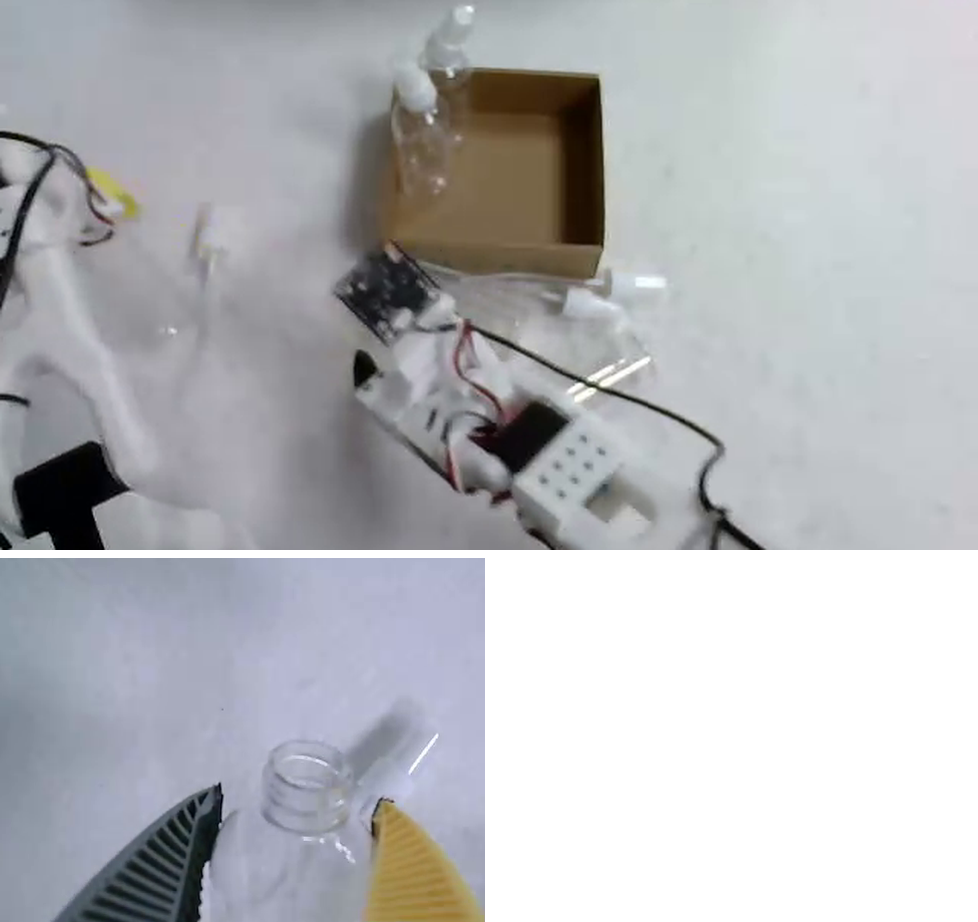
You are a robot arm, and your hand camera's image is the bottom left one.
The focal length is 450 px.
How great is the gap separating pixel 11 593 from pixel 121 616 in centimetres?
4.7

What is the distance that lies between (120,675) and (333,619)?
0.338ft

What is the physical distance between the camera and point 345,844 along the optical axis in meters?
0.122

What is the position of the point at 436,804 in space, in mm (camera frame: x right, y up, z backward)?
(98, -33, -225)

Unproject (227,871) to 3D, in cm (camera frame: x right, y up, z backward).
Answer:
(-0.4, -3.7, -12.7)

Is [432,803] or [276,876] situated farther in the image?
[432,803]

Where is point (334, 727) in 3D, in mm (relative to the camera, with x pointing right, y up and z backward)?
(45, 6, -219)

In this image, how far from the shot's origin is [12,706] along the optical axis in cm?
20.6

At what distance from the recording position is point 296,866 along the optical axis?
12.4cm

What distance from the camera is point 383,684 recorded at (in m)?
0.219

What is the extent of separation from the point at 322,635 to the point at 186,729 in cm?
7.9

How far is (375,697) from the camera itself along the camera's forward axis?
21.9cm

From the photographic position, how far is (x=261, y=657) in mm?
213

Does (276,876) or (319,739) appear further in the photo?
(319,739)

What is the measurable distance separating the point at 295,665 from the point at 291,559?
0.050 meters

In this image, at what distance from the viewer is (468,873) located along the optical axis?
22.9 centimetres

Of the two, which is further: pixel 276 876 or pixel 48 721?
pixel 48 721

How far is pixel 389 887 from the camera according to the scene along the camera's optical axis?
0.094 m

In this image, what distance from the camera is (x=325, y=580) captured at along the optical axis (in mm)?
213

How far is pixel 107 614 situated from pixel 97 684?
0.032 metres

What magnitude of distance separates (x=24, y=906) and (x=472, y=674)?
9.43 inches
